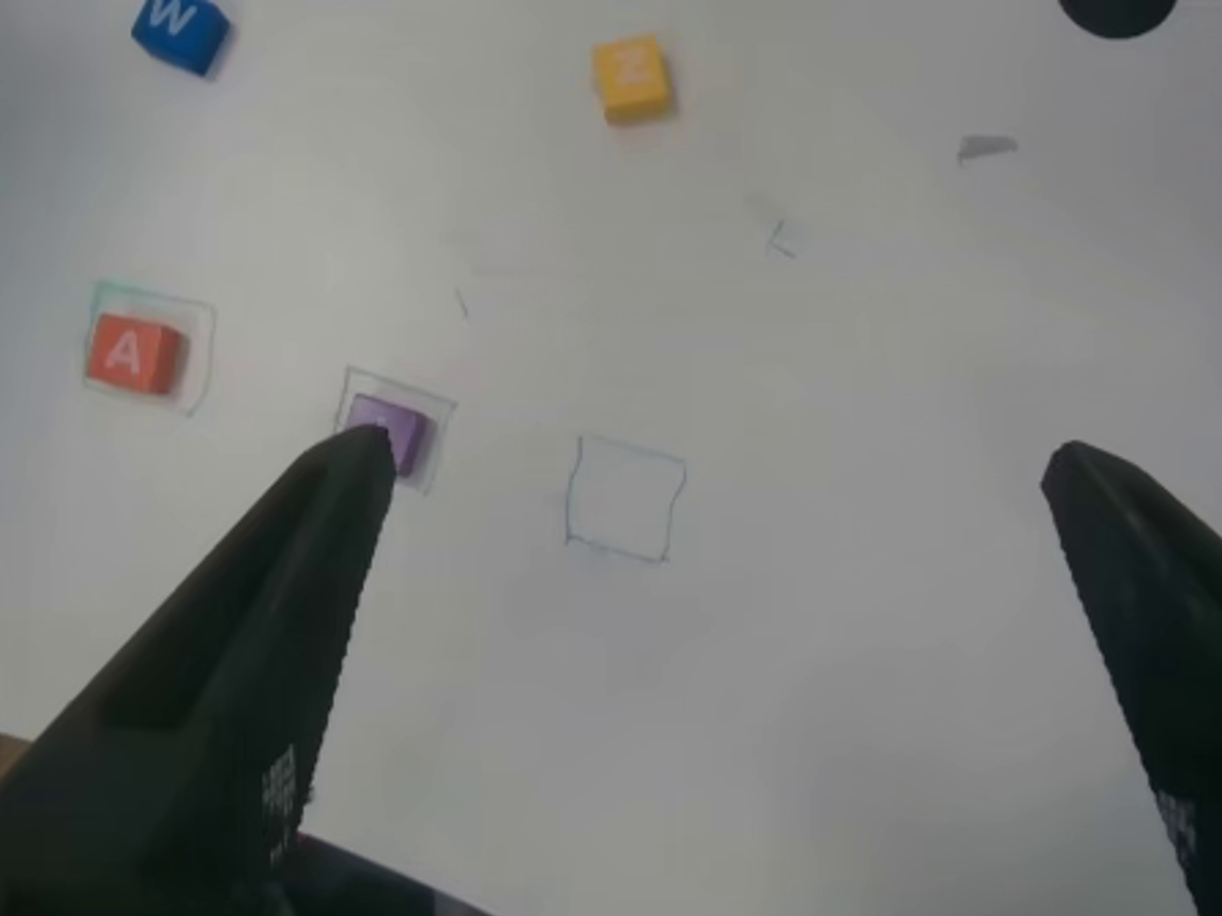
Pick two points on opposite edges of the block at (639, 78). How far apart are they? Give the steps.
True size: about 3.2 cm
Endpoints: (596, 87), (666, 73)
Size in the image = sqrt((666 - 596)^2 + (87 - 73)^2) = 71 px
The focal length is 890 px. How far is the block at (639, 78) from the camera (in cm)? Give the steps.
Depth = focal length * true size / size in the image = 890 * 3.2 / 71 = 40.1 cm
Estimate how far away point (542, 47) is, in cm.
41.2
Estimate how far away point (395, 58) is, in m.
0.41
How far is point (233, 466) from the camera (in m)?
0.40
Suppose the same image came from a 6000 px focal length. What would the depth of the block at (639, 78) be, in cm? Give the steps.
Depth = focal length * true size / size in the image = 6000 * 3.2 / 71 = 270.4 cm
